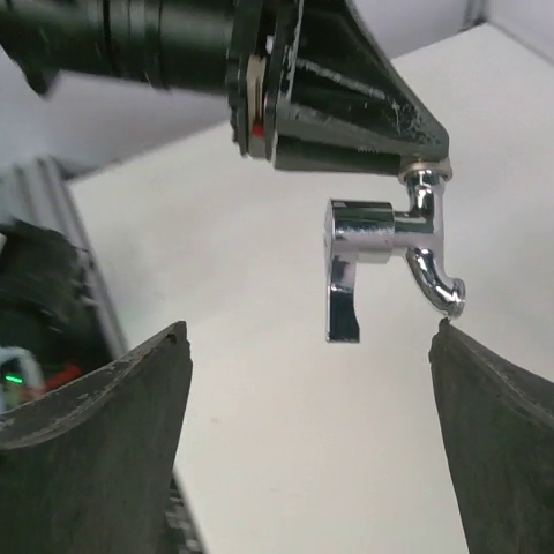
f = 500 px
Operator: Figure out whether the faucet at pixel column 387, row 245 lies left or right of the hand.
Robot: From what I can see, right.
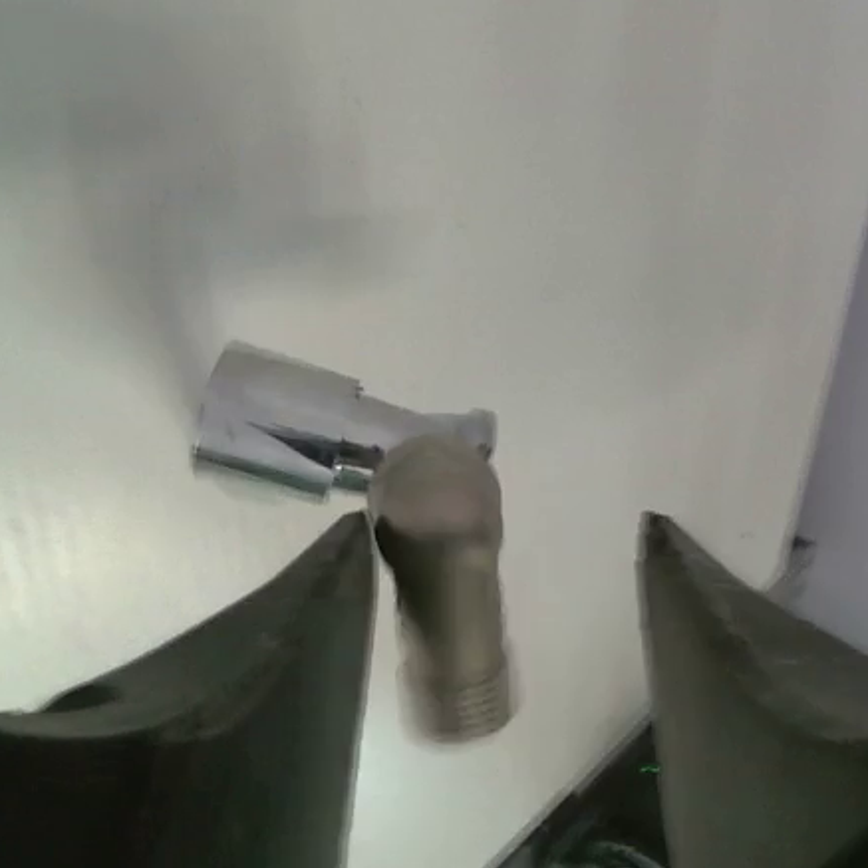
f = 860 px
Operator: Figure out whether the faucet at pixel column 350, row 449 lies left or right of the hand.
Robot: From what I can see, left.
